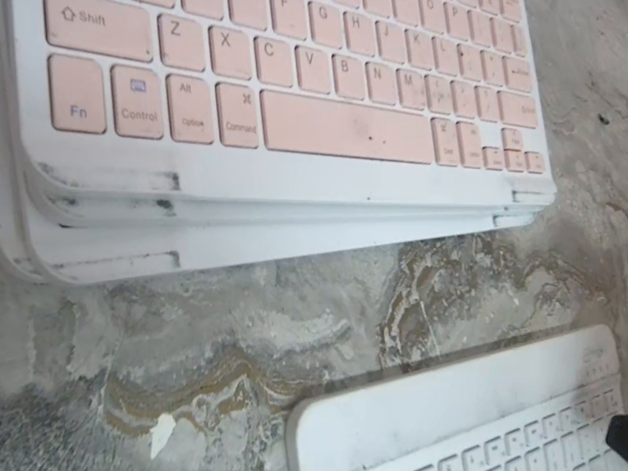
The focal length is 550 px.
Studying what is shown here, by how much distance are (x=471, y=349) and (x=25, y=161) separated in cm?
21.4

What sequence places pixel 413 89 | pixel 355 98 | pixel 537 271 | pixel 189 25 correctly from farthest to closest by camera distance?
pixel 537 271
pixel 413 89
pixel 355 98
pixel 189 25

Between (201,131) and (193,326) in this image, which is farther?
(193,326)

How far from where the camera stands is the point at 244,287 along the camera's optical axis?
0.195 meters

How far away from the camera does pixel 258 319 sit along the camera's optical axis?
0.196m

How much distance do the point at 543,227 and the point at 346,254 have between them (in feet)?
0.500

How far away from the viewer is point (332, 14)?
0.662ft

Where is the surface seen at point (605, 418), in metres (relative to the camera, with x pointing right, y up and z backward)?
(0.163, -0.098, -0.332)

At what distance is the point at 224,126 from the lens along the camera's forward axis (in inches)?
6.46

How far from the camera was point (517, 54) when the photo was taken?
0.918 ft

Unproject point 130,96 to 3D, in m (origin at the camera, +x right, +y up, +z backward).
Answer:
(-0.050, 0.035, -0.145)

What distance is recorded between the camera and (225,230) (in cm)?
17.4

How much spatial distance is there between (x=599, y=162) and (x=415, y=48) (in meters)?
0.216

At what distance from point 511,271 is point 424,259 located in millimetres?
68

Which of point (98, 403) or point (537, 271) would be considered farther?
point (537, 271)

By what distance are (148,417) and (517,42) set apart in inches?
9.25

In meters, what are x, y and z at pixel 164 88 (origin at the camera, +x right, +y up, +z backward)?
(-0.043, 0.039, -0.154)

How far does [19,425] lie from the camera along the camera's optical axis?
0.462ft

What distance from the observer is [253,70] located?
176 mm

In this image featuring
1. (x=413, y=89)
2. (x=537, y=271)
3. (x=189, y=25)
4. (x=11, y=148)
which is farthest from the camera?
(x=537, y=271)

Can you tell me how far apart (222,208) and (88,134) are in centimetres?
4.5

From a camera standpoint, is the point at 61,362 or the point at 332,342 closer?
the point at 61,362

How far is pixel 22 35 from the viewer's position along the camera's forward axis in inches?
5.12
